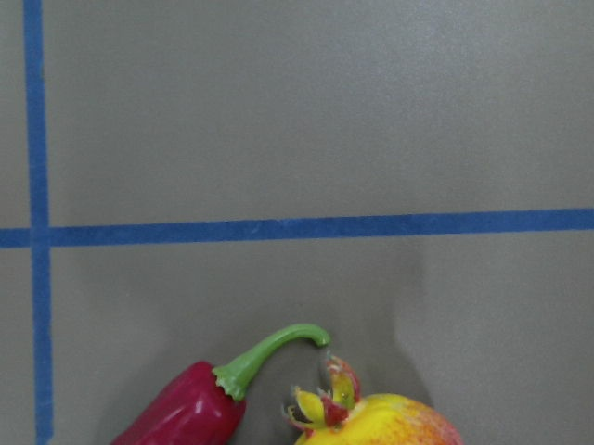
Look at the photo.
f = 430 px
the spot at pixel (190, 377) distance to camera: 0.185 meters
distance the spot at pixel (142, 32) to the spot at pixel (574, 334): 0.250 meters
the spot at pixel (81, 400) z-depth: 0.214 meters
d(the spot at pixel (247, 224), the spot at pixel (520, 389)): 0.148 meters
the spot at pixel (190, 377)–the spot at pixel (81, 400) distance: 0.072 meters
estimated depth of the spot at pixel (11, 396): 0.217 meters
